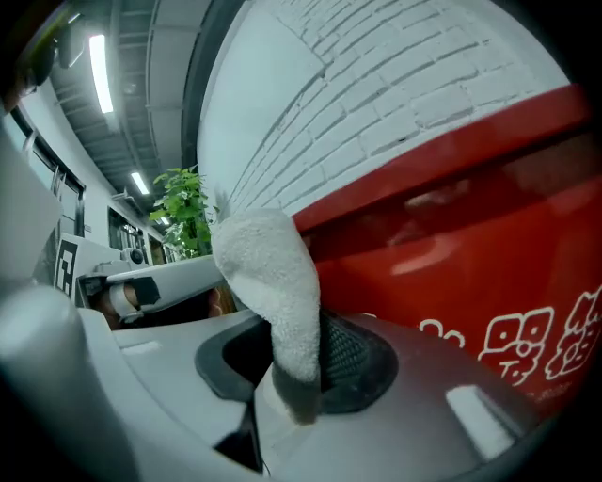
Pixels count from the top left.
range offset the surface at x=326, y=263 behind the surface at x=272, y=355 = 5 cm
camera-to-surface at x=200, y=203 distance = 112 cm
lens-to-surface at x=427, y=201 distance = 6 cm
